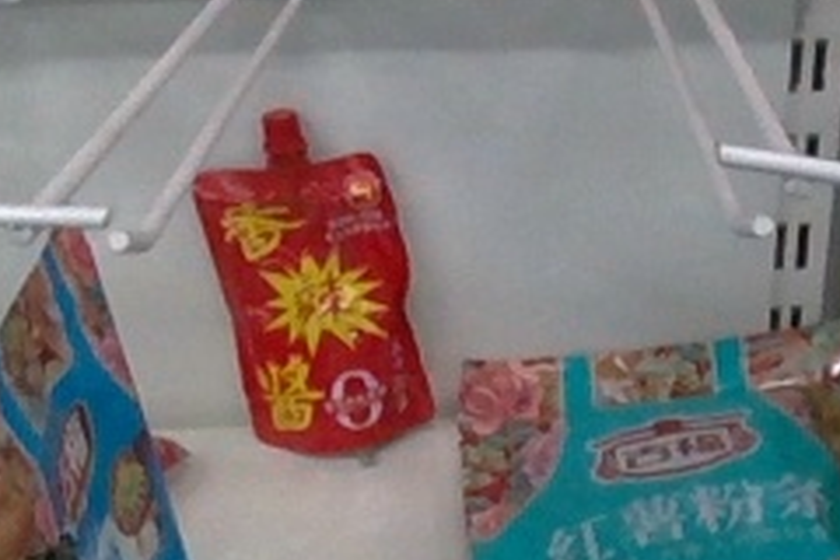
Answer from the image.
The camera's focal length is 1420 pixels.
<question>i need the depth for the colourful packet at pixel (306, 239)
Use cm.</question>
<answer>In camera coordinates, the colourful packet at pixel (306, 239) has a depth of 68.5 cm.</answer>
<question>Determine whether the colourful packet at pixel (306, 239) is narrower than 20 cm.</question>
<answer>yes</answer>
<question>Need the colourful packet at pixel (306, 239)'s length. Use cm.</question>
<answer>Measured along its longest side, the colourful packet at pixel (306, 239) is about 17.5 cm.</answer>
